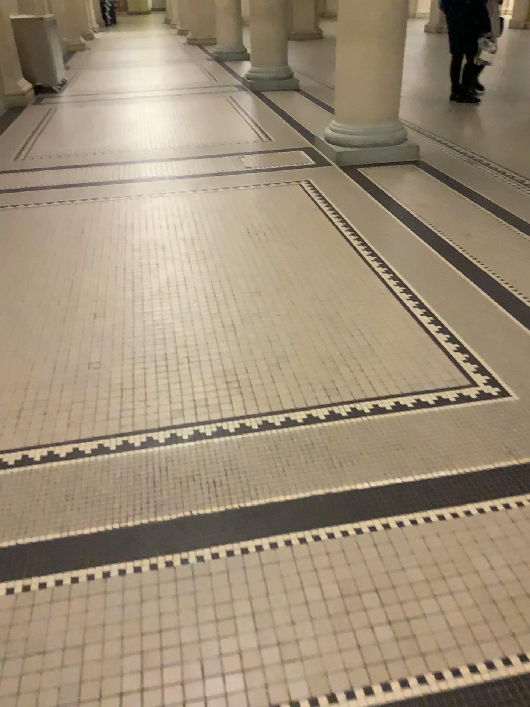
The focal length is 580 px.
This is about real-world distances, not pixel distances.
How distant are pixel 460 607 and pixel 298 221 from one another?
2754mm

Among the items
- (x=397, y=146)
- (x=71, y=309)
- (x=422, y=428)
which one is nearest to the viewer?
(x=422, y=428)

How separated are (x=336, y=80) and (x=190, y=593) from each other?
4304mm

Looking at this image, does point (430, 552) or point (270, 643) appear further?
point (430, 552)

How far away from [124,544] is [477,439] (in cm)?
115

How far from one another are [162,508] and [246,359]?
0.82 meters

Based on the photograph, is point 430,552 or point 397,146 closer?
point 430,552

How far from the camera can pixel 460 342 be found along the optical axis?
242 centimetres

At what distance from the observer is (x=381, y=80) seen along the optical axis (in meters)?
4.65

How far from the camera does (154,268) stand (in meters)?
3.19

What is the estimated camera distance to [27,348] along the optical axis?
2504 mm

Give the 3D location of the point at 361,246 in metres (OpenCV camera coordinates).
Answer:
(0.56, -0.58, 3.36)

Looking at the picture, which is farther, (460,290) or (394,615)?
(460,290)

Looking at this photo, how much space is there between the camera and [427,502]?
168 cm

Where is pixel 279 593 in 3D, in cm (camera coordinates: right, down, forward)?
(4, 61, 145)

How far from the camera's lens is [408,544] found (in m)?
1.56

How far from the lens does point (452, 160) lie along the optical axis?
4812mm

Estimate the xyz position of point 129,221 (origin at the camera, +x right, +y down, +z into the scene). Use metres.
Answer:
(-0.89, -0.82, 3.86)

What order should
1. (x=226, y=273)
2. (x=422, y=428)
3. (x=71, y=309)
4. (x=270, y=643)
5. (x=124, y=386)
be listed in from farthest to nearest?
(x=226, y=273), (x=71, y=309), (x=124, y=386), (x=422, y=428), (x=270, y=643)

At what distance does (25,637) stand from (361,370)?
4.70ft

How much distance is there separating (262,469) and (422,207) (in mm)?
2692

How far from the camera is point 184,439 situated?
1979mm

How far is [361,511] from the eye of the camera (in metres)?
1.66
